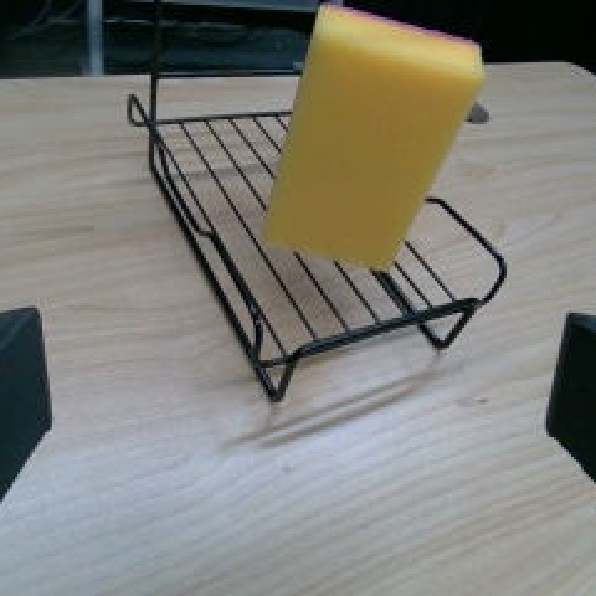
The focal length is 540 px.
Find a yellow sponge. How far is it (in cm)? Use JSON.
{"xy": [371, 132], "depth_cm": 22.7}
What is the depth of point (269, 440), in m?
0.246
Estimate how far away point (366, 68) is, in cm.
20.9
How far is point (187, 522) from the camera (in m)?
0.216
